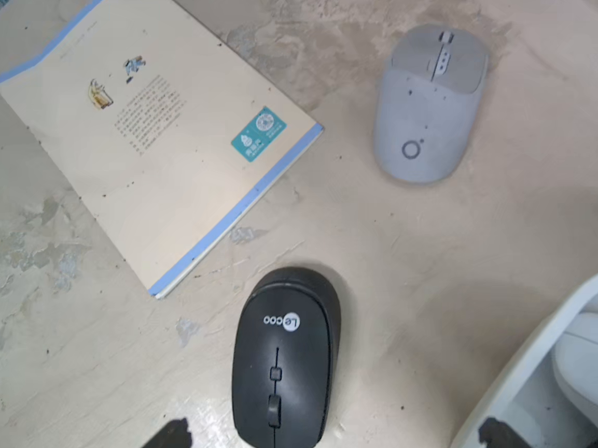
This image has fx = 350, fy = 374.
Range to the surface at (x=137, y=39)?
33.3 centimeters
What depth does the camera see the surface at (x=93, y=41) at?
34.5 centimeters
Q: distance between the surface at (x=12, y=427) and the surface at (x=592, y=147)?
42.4 centimeters
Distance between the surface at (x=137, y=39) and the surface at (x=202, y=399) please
28.8 centimeters
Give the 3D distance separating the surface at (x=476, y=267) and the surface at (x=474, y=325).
3.3 centimeters
